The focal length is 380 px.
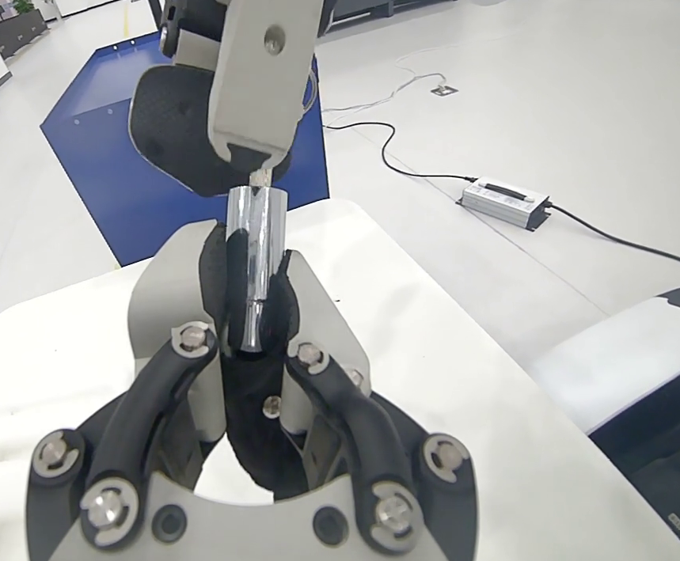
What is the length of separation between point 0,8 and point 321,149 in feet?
24.514

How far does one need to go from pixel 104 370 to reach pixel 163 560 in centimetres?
43.4

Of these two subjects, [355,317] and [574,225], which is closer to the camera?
[355,317]

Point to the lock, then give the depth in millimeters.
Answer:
(252, 254), 108 millimeters

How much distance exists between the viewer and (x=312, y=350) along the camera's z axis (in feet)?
0.294

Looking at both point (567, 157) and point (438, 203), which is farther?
point (567, 157)

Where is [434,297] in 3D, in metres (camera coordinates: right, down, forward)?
(0.106, 0.018, 0.464)

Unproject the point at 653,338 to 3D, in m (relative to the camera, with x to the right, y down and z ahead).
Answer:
(0.515, 0.094, 0.719)

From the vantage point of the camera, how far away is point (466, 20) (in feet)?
11.815

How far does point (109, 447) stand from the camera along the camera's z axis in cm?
6.1

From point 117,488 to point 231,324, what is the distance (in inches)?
2.07

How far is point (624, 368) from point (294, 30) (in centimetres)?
76.8

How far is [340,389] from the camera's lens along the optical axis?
8.4 cm

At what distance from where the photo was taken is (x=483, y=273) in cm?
137.0

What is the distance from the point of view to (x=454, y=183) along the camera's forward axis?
175.2 centimetres

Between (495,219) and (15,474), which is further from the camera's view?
(495,219)

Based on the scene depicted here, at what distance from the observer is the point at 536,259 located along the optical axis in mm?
1400

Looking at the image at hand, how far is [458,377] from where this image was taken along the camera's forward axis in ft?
1.281
